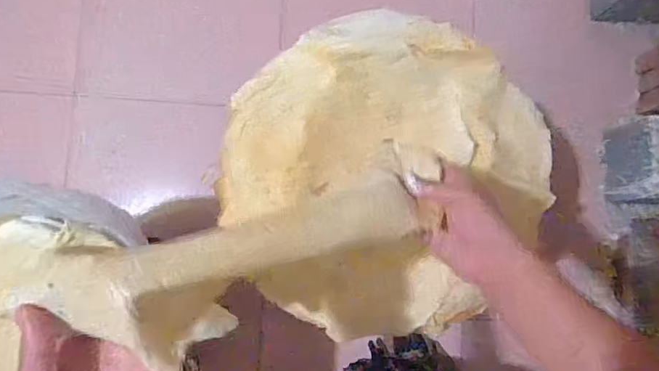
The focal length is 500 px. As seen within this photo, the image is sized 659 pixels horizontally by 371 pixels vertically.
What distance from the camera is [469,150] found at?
699 mm

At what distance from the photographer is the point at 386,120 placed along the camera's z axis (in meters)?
0.730

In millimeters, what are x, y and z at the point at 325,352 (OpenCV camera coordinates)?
(-9, 379, 1137)

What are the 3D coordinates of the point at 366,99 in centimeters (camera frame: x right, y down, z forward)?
(5.3, -12.4, 72.5)

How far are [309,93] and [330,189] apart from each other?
0.142m

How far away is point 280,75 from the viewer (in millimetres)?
722

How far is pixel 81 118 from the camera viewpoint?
1.009 metres

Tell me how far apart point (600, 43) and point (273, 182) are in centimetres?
91.4

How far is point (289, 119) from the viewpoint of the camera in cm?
71.7

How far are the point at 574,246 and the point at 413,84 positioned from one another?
0.734m

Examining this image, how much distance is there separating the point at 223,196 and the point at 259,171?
0.235 feet

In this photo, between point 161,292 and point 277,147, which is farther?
point 277,147

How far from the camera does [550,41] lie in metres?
1.258

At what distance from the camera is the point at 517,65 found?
4.331ft

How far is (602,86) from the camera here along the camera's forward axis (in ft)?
3.943

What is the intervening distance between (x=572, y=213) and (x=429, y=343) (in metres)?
0.478

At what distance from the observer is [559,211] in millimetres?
1222

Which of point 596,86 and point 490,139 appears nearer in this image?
point 490,139

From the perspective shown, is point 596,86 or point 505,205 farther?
point 596,86

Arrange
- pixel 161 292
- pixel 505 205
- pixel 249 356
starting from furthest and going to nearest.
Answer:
pixel 249 356
pixel 505 205
pixel 161 292

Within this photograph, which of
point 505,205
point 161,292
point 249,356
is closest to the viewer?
point 161,292

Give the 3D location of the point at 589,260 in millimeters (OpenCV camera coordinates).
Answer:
(624, 179, 1186)

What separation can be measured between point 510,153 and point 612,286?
628 millimetres
